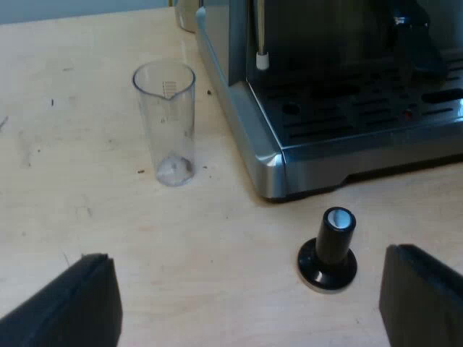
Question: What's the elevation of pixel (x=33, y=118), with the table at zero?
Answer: 0.0 inches

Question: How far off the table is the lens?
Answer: 12.7 inches

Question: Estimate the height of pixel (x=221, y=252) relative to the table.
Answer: 0.0 inches

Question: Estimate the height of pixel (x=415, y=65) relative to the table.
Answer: 7.5 inches

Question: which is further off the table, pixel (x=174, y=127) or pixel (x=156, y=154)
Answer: pixel (x=174, y=127)

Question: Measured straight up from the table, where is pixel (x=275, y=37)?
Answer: 4.1 inches

